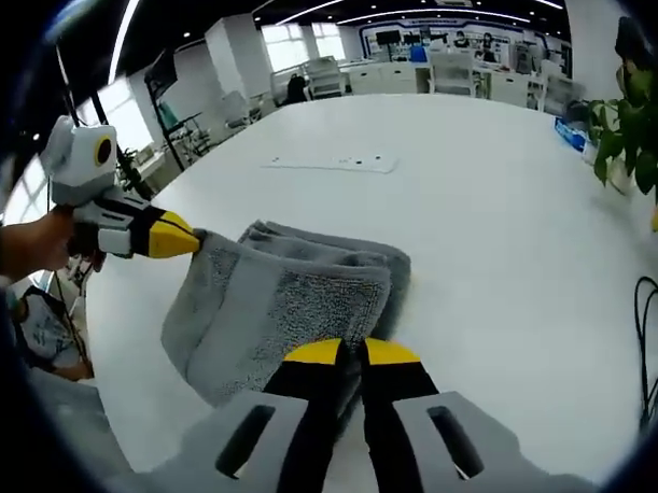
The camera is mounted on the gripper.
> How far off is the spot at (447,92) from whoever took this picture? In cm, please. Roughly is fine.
I'd estimate 167cm.
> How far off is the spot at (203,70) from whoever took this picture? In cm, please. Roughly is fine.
I'd estimate 322cm.
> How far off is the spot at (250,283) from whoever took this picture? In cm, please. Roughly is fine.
I'd estimate 16cm.
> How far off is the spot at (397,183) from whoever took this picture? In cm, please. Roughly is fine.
I'd estimate 29cm.
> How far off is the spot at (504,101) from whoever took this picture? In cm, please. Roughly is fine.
I'd estimate 138cm.
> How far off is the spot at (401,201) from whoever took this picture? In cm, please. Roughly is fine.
I'd estimate 27cm.
